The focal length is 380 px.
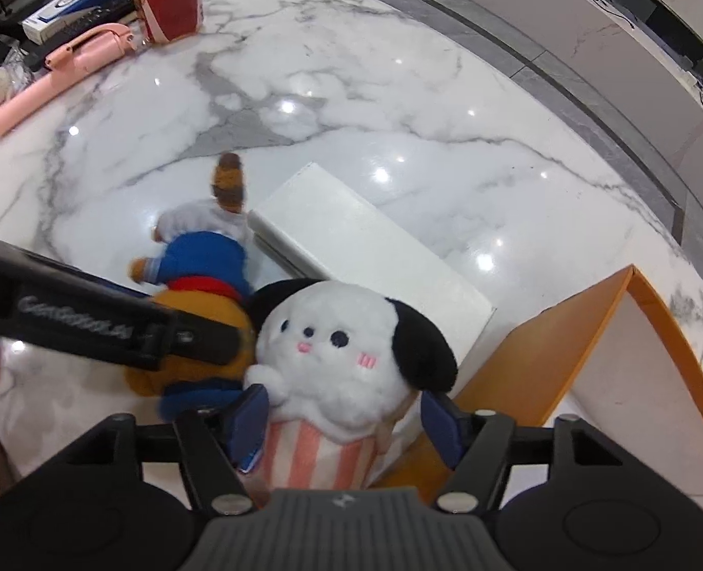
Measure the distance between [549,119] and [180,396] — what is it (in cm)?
43.2

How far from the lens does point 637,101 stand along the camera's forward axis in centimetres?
105.8

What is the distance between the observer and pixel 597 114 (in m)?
1.112

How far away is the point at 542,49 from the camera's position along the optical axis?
3.986ft

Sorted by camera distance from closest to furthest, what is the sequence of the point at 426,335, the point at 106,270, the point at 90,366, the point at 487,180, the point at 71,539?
1. the point at 71,539
2. the point at 426,335
3. the point at 90,366
4. the point at 106,270
5. the point at 487,180

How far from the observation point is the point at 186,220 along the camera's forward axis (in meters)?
0.191

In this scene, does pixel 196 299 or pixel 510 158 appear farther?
pixel 510 158

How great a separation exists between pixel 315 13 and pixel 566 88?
1.222 m

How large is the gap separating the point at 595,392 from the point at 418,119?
26.5cm

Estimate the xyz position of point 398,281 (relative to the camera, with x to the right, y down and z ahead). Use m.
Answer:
(0.028, -0.003, 0.224)

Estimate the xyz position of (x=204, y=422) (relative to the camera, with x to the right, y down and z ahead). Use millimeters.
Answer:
(-37, 34, 86)

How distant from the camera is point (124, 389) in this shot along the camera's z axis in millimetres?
204

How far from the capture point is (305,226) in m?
0.226

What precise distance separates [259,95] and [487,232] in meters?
0.226

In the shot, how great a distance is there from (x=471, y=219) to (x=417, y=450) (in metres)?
0.177

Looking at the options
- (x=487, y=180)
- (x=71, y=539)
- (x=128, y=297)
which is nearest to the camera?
(x=71, y=539)

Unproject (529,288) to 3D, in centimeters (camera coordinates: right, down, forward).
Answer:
(13.8, 0.2, 27.4)

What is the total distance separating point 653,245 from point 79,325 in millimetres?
481

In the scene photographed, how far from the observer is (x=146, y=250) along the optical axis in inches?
9.35

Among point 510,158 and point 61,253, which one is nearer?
point 61,253

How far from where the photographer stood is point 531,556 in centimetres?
3.8

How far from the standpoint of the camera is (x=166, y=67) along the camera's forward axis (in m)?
0.303

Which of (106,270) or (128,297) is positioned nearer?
(128,297)
